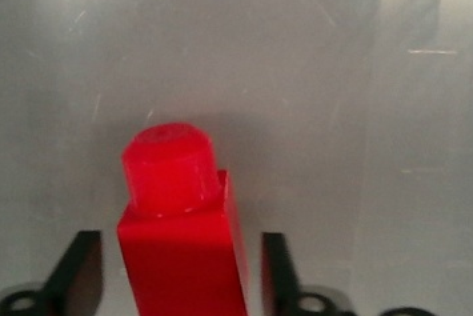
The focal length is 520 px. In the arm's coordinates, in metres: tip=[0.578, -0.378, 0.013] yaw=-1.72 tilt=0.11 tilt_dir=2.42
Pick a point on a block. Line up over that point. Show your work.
Block: pixel (176, 246)
Going straight down, the gripper lands at: (179, 279)
Gap right in the image ≈ 0.003 m
Gap up in the image ≈ 0.024 m
Image right, in the arm's axes = (cos(yaw), sin(yaw)) = (cos(-1.72), sin(-1.72)) = (-0.149, -0.989)
Image up, in the arm's axes = (-sin(yaw), cos(yaw)) = (0.989, -0.149)
Move = gap right * image right + gap up * image up = 0.003 * (-0.149, -0.989) + 0.024 * (0.989, -0.149) = (0.023, -0.007) m
Target = tip + move = (0.578, -0.378) + (0.023, -0.007) = (0.601, -0.385) m
Length of the move = sqrt(0.023^2 + (-0.007)^2) = 0.024 m
Lined up to begin with (within 0.02 m)? 0.024 >= 0.02, so no
